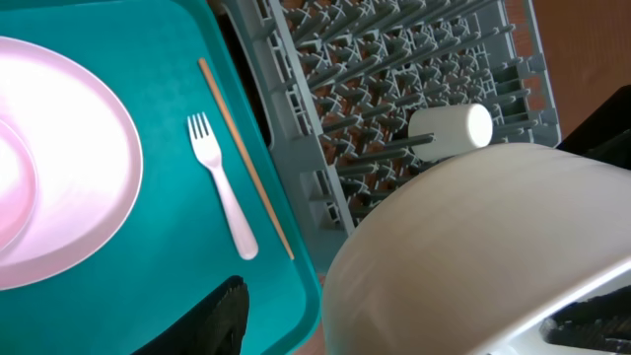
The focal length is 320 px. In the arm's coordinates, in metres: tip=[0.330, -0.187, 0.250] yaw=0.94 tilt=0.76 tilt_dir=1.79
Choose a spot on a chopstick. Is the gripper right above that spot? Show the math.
Chopstick: at (202, 63)
Where the gripper would land: (174, 229)
Gap right in the picture ~ 0.018 m
Gap up in the picture ~ 0.169 m
Picture right, in the arm's axes = (cos(yaw), sin(yaw)) = (cos(0.94), sin(0.94)) = (0.590, 0.808)
Picture up, in the arm's axes = (-sin(yaw), cos(yaw)) = (-0.808, 0.590)
Move = gap right * picture right + gap up * picture up = 0.018 * (0.590, 0.808) + 0.169 * (-0.808, 0.590) = (-0.126, 0.114) m
Goal = tip + move = (0.330, -0.187) + (-0.126, 0.114) = (0.204, -0.073) m
Length of the move = sqrt((-0.126)**2 + 0.114**2) = 0.170 m
Lined up (within 0.02 m)? 0.170 >= 0.02, so no
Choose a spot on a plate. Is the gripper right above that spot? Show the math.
Plate: at (62, 108)
Where the gripper would land: (174, 229)
Gap right in the picture ~ -0.093 m
Gap up in the picture ~ 0.102 m
Picture right, in the arm's axes = (cos(yaw), sin(yaw)) = (cos(0.94), sin(0.94)) = (0.590, 0.808)
Picture up, in the arm's axes = (-sin(yaw), cos(yaw)) = (-0.808, 0.590)
Move = gap right * picture right + gap up * picture up = -0.093 * (0.590, 0.808) + 0.102 * (-0.808, 0.590) = (-0.137, -0.015) m
Goal = tip + move = (0.330, -0.187) + (-0.137, -0.015) = (0.193, -0.202) m
Length of the move = sqrt((-0.137)**2 + (-0.015)**2) = 0.138 m
Lined up (within 0.02 m)? 0.138 >= 0.02, so no
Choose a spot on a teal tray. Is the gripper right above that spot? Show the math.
Teal tray: at (95, 311)
Where the gripper would land: (174, 229)
Gap right in the picture ~ -0.060 m
Gap up in the picture ~ -0.069 m
Picture right, in the arm's axes = (cos(yaw), sin(yaw)) = (cos(0.94), sin(0.94)) = (0.590, 0.808)
Picture up, in the arm's axes = (-sin(yaw), cos(yaw)) = (-0.808, 0.590)
Move = gap right * picture right + gap up * picture up = -0.060 * (0.590, 0.808) + (-0.069) * (-0.808, 0.590) = (0.020, -0.089) m
Goal = tip + move = (0.330, -0.187) + (0.020, -0.089) = (0.350, -0.276) m
Length of the move = sqrt(0.020**2 + (-0.089)**2) = 0.091 m
Lined up (within 0.02 m)? 0.091 >= 0.02, so no
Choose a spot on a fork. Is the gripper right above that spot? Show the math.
Fork: at (204, 143)
Where the gripper would land: (174, 229)
Gap right in the picture ~ 0.024 m
Gap up in the picture ~ 0.087 m
Picture right, in the arm's axes = (cos(yaw), sin(yaw)) = (cos(0.94), sin(0.94)) = (0.590, 0.808)
Picture up, in the arm's axes = (-sin(yaw), cos(yaw)) = (-0.808, 0.590)
Move = gap right * picture right + gap up * picture up = 0.024 * (0.590, 0.808) + 0.087 * (-0.808, 0.590) = (-0.056, 0.071) m
Goal = tip + move = (0.330, -0.187) + (-0.056, 0.071) = (0.274, -0.116) m
Length of the move = sqrt((-0.056)**2 + 0.071**2) = 0.090 m
Lined up (within 0.02 m)? 0.090 >= 0.02, so no
